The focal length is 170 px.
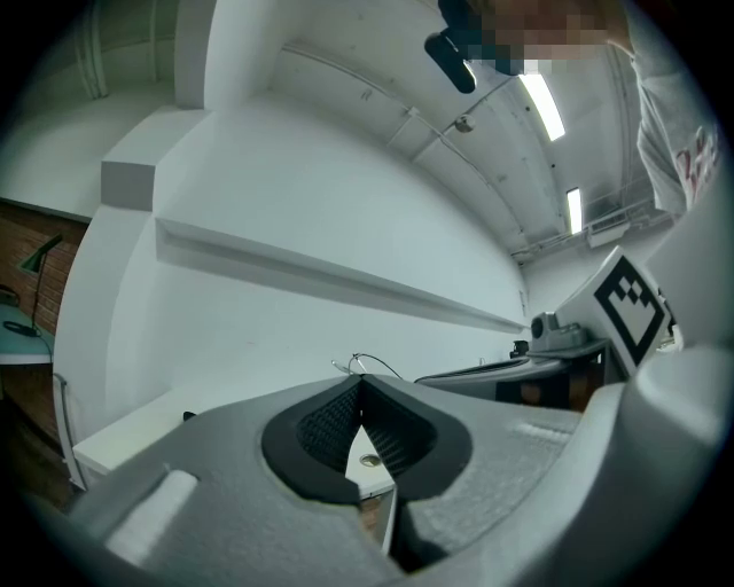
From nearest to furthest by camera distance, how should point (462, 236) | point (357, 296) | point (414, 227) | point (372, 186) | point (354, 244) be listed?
1. point (354, 244)
2. point (357, 296)
3. point (372, 186)
4. point (414, 227)
5. point (462, 236)

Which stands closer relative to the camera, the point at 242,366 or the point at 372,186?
the point at 242,366

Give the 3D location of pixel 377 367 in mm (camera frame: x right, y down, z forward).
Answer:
(69, 456, 988)

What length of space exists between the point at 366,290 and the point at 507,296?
2.529m

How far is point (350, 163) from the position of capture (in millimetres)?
1127

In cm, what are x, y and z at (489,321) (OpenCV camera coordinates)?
(159.5, 39.0, 195.9)

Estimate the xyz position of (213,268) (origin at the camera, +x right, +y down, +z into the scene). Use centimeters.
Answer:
(-72.8, -10.9, 66.6)

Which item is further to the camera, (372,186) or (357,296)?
(372,186)

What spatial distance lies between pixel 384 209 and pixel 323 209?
48.0cm

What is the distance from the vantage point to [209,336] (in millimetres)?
595

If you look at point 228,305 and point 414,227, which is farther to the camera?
point 414,227

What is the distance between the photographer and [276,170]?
0.791m

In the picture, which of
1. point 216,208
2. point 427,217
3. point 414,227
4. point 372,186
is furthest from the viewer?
point 427,217

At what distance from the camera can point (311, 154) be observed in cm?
95.5

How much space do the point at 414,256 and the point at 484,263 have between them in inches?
57.78

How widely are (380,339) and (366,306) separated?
225 mm

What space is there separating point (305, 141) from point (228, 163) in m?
0.578

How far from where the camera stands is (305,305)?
34.14 inches

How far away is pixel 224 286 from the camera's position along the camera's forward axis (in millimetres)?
679

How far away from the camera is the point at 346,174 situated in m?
1.071

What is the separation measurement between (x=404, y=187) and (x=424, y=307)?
1094mm

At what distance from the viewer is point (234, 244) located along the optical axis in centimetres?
68.9

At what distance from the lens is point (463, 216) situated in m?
2.066
